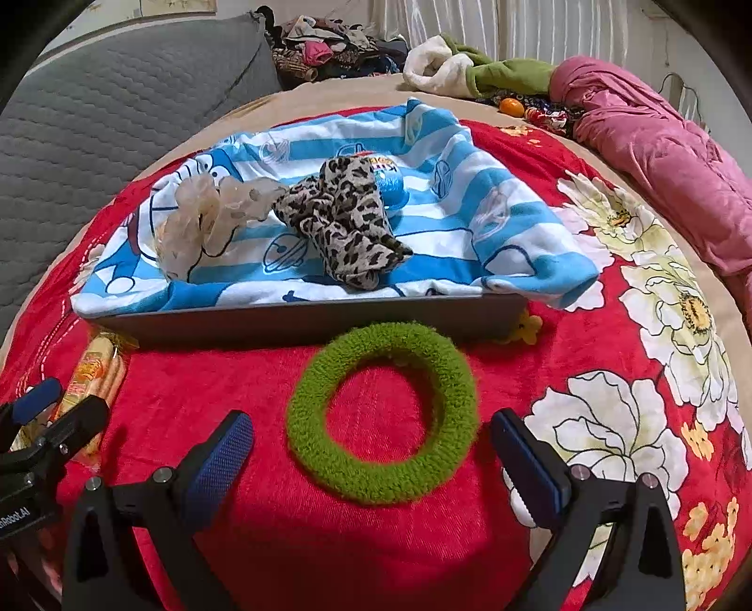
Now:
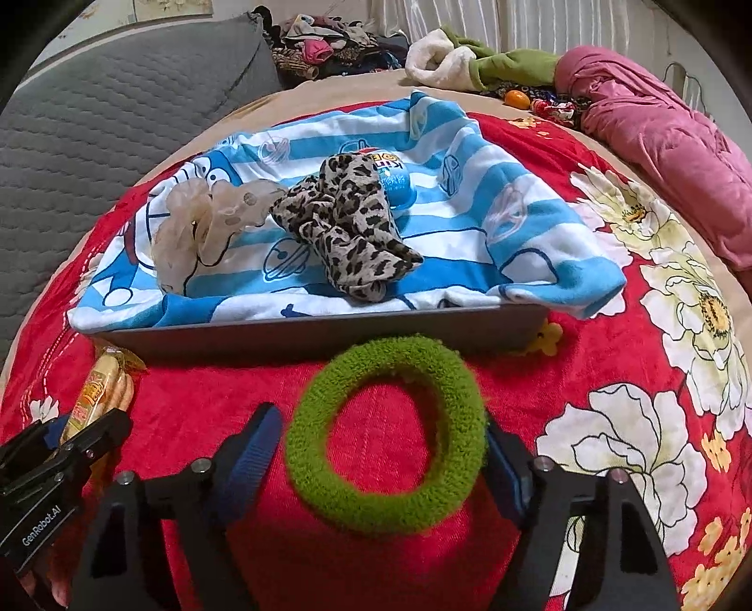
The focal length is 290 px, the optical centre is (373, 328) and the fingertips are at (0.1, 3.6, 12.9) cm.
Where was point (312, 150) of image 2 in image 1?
[311, 152]
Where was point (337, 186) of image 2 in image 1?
[336, 186]
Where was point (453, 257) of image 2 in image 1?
[441, 254]
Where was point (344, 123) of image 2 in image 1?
[343, 127]
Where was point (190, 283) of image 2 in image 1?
[193, 272]
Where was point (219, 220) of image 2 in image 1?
[225, 214]
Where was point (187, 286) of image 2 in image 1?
[190, 275]
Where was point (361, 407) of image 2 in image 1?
[354, 387]
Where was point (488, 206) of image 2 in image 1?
[475, 208]
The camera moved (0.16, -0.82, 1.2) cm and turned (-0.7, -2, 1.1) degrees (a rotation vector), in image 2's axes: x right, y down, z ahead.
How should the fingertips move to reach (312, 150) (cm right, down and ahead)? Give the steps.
In image 1: (311, 152)
Lens distortion: too large to triangulate
Depth by eye ≈ 24.7 cm
Right of the camera ≈ -6.2 cm
Down from the camera ≈ -17.9 cm
From the fingertips = (right, down, depth) - fingertips = (-6.2, -17.9, 24.7) - (0.1, 3.6, 12.9) = (-6.3, -21.5, 11.8) cm
Between the fingers? no
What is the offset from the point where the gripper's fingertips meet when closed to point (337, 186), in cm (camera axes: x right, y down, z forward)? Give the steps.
In image 1: (336, 186)
Lens distortion: small
Corrected for the turn = (336, 186) rotated by (0.7, 2, -1.1) degrees = (343, 183)
Disparity in x = 343 - 337 = 6 px, too small to triangulate
Depth by eye ≈ 14.4 cm
Right of the camera ≈ -2.0 cm
Down from the camera ≈ -7.8 cm
From the fingertips = (right, down, depth) - fingertips = (-2.0, -7.8, 14.4) - (0.1, 3.6, 12.9) = (-2.1, -11.4, 1.5) cm
Between the fingers? no
